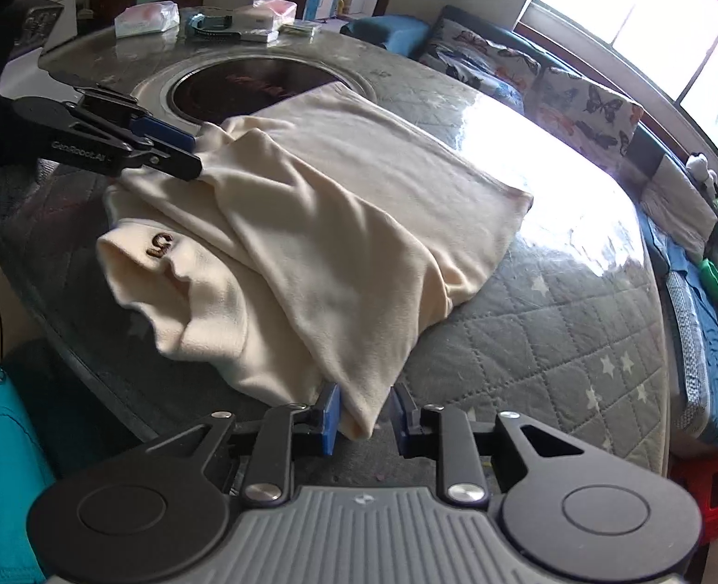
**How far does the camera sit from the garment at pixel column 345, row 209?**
Around 22.9 cm.

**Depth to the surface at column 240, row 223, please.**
Around 21.8 cm.

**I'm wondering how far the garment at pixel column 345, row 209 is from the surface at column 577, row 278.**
Around 25.6 cm.

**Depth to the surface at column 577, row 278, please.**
Around 31.2 cm.

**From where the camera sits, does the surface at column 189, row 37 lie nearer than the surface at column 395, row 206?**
Nope.

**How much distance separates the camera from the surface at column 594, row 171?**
Around 52.1 cm.

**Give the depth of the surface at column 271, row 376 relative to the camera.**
Around 17.4 cm.

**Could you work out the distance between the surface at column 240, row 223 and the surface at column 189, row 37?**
Around 55.2 cm.

